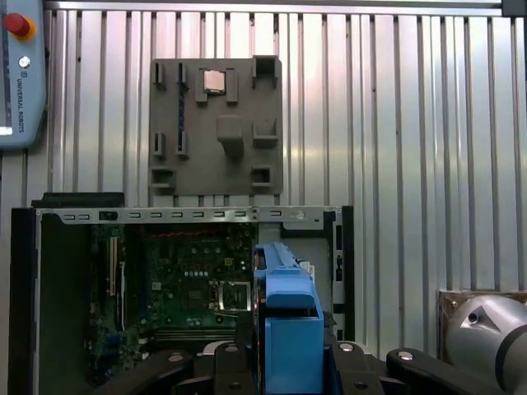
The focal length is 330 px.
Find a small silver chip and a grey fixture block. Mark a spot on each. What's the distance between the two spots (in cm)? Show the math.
Small silver chip: pixel (215, 78), depth ~ 50.9 cm
Grey fixture block: pixel (216, 107), depth ~ 51.5 cm
Offset across the image ~ 4.3 cm
Depth offset = 51.5 - 50.9 = 0.6 cm
Total distance = sqrt(offset across the image**2 + depth offset**2) = sqrt(4.3**2 + 0.6**2) = 4.3 cm
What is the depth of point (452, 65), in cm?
54.0
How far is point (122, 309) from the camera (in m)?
0.42
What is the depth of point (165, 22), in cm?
52.9
